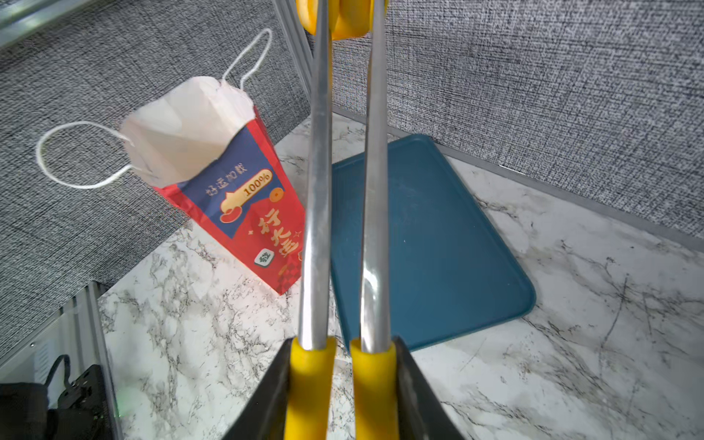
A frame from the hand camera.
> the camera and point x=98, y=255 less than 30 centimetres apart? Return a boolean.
false
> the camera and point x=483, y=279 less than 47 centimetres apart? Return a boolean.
true
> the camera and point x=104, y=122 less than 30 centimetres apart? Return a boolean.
false
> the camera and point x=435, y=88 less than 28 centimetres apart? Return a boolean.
false
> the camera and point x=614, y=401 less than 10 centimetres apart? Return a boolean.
false
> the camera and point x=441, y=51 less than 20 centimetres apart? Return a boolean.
false
